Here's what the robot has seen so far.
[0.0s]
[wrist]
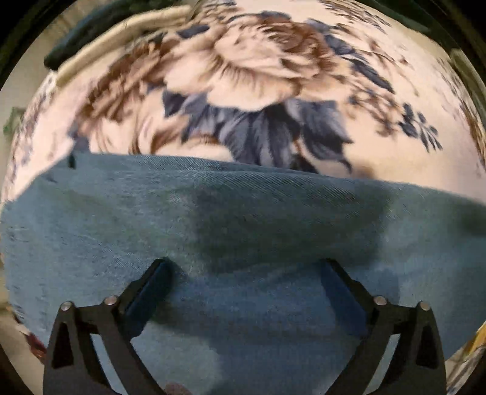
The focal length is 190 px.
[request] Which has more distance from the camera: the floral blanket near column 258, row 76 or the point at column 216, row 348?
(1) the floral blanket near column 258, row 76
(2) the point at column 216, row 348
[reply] (1)
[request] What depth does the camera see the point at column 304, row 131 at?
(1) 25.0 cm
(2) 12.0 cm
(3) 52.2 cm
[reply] (2)
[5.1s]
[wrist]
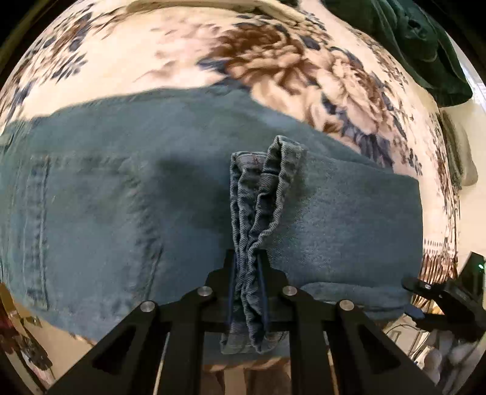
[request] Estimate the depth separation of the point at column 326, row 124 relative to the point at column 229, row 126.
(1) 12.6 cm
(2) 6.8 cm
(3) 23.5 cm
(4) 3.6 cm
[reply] (4)
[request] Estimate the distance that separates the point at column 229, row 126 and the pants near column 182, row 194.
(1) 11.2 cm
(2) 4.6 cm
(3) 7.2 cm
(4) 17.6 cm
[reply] (3)
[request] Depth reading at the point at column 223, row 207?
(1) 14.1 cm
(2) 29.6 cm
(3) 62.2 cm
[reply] (1)
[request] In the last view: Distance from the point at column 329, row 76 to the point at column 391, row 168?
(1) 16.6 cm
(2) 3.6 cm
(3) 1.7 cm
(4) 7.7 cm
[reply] (1)
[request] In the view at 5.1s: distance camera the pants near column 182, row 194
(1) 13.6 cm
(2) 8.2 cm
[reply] (1)
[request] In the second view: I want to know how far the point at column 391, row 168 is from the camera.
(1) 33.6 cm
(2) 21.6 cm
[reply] (2)
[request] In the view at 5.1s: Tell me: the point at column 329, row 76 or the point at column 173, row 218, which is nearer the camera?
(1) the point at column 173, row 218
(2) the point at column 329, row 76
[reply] (1)
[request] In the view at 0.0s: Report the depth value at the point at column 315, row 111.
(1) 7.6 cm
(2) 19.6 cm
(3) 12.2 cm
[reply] (3)
